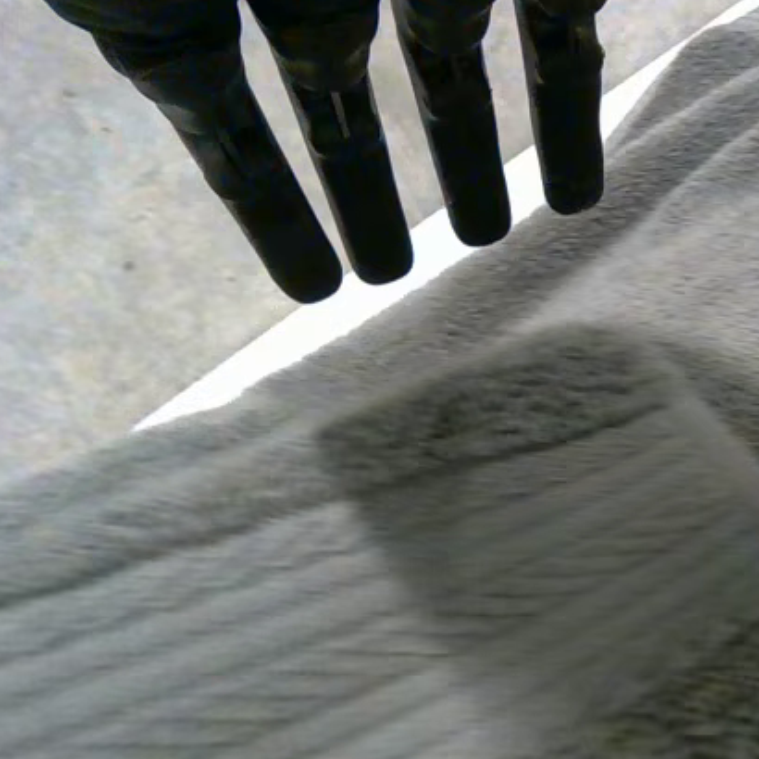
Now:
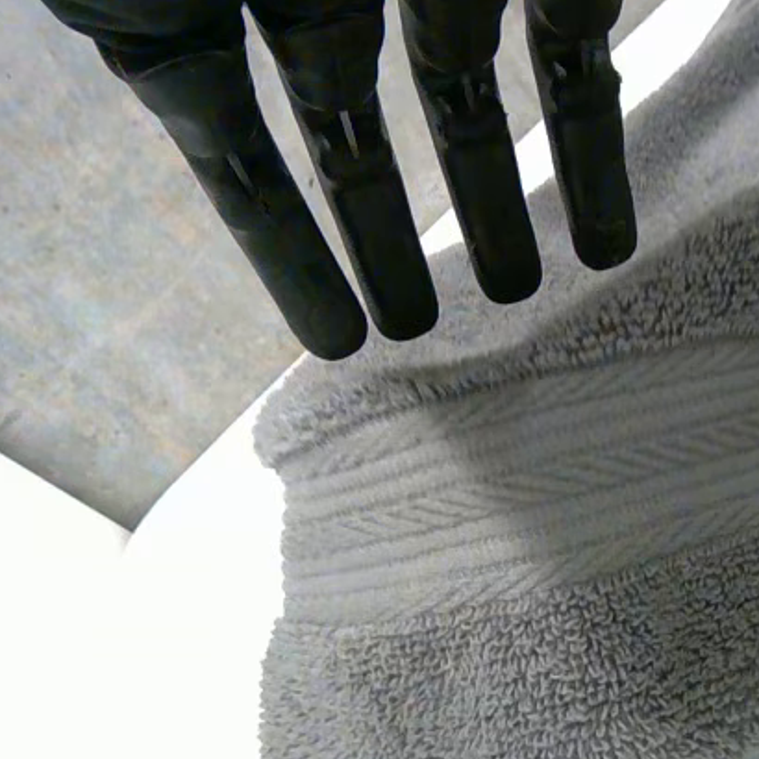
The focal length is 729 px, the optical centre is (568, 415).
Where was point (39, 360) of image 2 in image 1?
out of view
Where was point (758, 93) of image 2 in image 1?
[591, 271]
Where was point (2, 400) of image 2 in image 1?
out of view
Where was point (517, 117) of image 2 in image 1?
hidden
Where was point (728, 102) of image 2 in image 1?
[557, 276]
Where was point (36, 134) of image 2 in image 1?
out of view
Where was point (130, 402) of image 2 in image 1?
out of view
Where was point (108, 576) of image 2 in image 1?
out of view
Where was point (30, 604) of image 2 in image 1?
out of view
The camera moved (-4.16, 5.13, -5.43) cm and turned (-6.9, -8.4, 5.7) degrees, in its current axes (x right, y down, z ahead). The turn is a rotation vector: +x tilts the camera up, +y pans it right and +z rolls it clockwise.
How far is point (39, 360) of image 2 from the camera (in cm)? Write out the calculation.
Same point in image 1: out of view, so can't triangulate
Depth by eye ~ 61.5 cm
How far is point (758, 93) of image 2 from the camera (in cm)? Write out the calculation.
Same point in image 1: (591, 271)
Lens distortion: small
Corrected for the turn = (591, 271) rotated by (6.9, 8.4, -5.7) degrees = (682, 167)
Shift in x = 682 - 758 = -76 px
Pixels from centre = 682 - 568 = 114 px
Depth = (focal length * move right - pixels from centre * move ahead) / shift = (729 * (-4.16) - 114 * (-5.43)) / (-76) = (-3032.64 - (-619.02)) / (-76) = -2413.62 / (-76) = 31.8 cm
